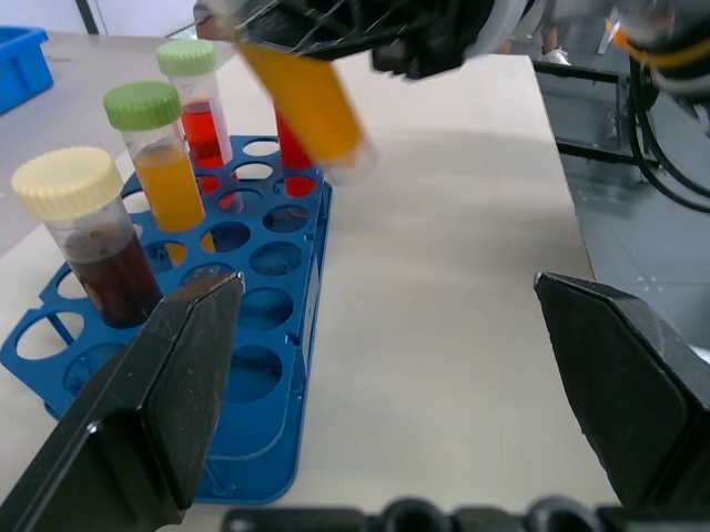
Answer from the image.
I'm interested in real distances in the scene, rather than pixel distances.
1. Say how far pixel (188, 276) is from pixel (311, 188).
It comes to 10.6 centimeters.
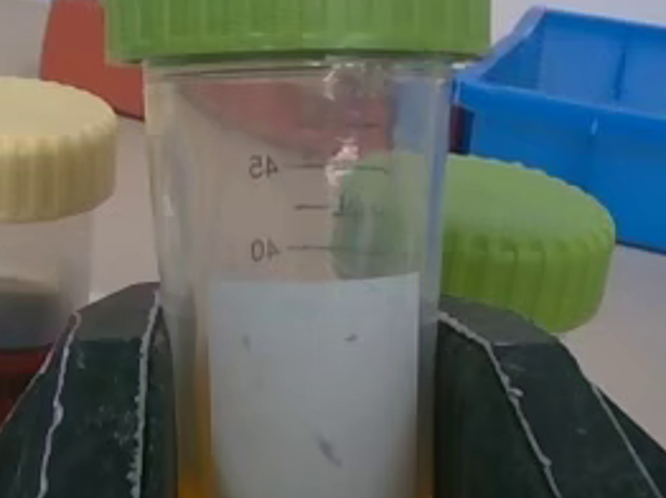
2. Say how far pixel (212, 59) is from pixel (557, 494).
It comes to 4.0 centimeters.
